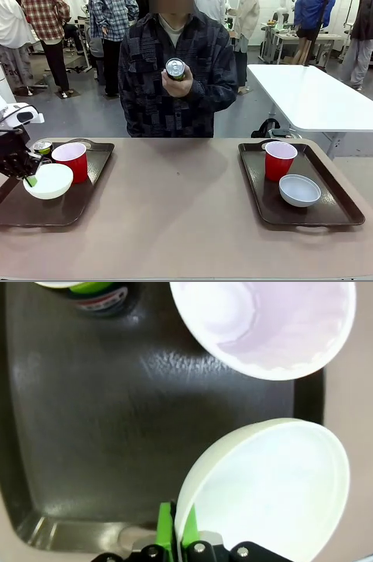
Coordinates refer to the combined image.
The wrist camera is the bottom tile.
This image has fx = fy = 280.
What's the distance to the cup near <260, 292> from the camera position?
0.203 m.
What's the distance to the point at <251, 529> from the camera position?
0.167 m.
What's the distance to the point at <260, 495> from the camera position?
0.165 m.
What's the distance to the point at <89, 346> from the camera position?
0.201 m.
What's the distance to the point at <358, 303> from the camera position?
0.252 m.
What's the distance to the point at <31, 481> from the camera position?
0.220 m.
